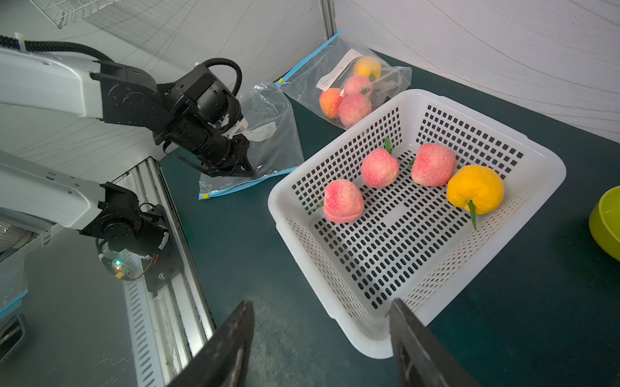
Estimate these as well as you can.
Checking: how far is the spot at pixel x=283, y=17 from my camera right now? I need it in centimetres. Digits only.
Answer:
66.7
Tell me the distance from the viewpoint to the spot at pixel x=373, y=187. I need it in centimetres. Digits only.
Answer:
44.1
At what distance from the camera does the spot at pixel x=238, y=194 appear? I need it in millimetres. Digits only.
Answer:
519
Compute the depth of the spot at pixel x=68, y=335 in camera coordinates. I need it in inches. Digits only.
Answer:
16.4
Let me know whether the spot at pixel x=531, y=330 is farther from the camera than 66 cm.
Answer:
no
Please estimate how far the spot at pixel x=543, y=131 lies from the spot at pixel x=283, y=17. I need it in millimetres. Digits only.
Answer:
719
